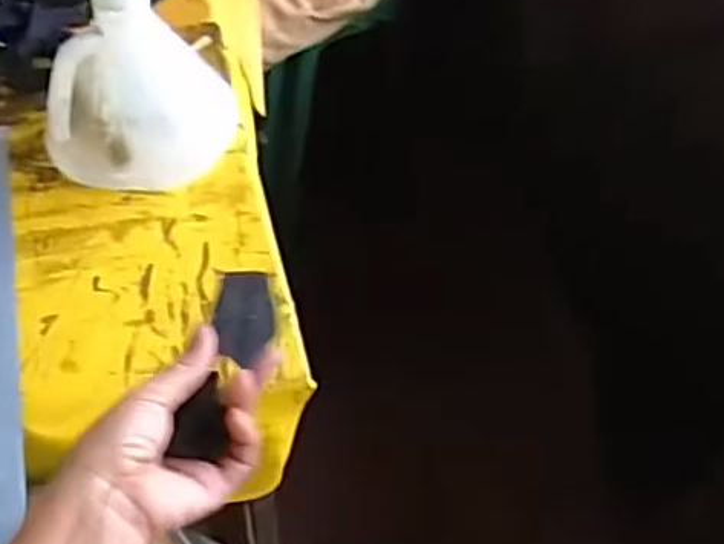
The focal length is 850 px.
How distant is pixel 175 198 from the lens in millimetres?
668

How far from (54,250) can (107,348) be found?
105 mm

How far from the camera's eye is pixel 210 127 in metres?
0.695

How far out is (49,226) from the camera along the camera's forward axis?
25.22 inches

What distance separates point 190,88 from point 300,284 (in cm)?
91.0

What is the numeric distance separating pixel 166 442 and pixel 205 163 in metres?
0.329

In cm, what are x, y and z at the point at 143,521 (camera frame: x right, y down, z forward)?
(-9.8, 11.1, 36.1)

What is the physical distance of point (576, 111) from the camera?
1.359m

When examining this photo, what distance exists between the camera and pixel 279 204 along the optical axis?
4.954ft

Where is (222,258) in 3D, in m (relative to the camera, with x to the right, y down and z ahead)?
(-0.105, -0.009, 0.629)

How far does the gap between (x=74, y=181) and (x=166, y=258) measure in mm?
118

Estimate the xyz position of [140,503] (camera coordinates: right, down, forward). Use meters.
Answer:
(-0.100, 0.104, 0.365)

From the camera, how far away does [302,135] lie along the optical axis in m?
1.467

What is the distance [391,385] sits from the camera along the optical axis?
1.485 metres

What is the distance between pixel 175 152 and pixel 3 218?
14.5 cm

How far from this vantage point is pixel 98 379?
1.815ft

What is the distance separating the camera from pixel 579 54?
1.344 m
